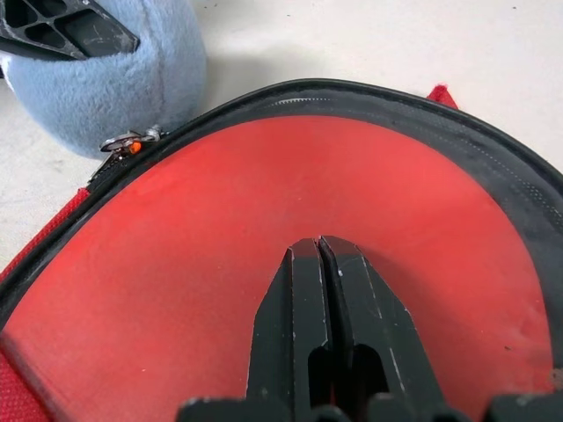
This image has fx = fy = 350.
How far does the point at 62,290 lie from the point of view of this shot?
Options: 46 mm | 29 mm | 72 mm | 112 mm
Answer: 112 mm
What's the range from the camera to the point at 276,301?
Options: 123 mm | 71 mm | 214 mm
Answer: 71 mm
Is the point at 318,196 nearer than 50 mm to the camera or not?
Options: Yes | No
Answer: No
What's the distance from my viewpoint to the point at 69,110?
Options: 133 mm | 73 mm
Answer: 133 mm
